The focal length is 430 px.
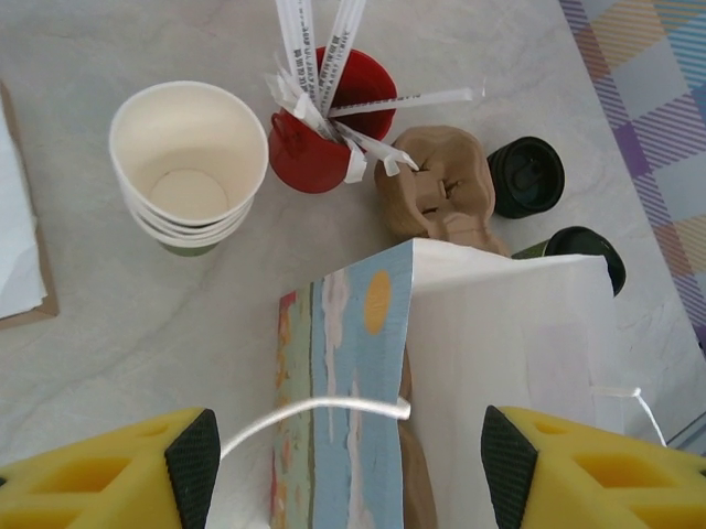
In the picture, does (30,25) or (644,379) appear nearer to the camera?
(30,25)

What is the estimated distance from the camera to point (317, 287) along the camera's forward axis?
305 mm

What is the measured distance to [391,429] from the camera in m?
0.174

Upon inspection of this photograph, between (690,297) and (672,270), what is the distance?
0.160 feet

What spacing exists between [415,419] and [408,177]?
21.8cm

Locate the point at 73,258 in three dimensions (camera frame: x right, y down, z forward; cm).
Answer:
(-23.6, -0.6, 37.1)

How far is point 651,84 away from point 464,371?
61.8 centimetres

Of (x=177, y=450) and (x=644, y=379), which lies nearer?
(x=177, y=450)

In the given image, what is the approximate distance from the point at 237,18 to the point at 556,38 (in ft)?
1.553

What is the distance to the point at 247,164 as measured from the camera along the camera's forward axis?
0.939ft

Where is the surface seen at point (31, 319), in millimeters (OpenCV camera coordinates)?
(-248, 42, 337)

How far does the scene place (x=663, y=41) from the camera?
0.623 meters

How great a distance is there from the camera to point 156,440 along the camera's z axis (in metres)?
0.074

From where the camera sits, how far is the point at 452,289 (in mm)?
336

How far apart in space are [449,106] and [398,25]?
119 millimetres

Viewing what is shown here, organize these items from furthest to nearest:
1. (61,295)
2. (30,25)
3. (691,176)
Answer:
(691,176), (30,25), (61,295)

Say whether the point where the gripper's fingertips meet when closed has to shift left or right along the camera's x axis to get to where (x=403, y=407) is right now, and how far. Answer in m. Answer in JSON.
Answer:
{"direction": "right", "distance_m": 0.020}

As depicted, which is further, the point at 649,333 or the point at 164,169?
the point at 649,333

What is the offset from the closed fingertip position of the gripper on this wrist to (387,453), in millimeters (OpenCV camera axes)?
(16, 42, 84)

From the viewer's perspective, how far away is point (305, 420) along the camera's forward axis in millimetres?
306

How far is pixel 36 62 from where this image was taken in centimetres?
38.9

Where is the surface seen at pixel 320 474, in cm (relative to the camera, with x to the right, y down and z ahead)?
(-1.6, 12.7, 26.1)

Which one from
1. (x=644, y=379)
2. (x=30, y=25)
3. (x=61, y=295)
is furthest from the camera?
(x=644, y=379)

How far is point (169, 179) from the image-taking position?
1.123 feet

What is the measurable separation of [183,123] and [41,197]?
19.7 centimetres

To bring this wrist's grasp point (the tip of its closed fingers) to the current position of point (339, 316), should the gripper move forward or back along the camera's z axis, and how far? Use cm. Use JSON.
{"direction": "forward", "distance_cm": 15.9}

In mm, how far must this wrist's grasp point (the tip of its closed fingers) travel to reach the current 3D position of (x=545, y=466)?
40
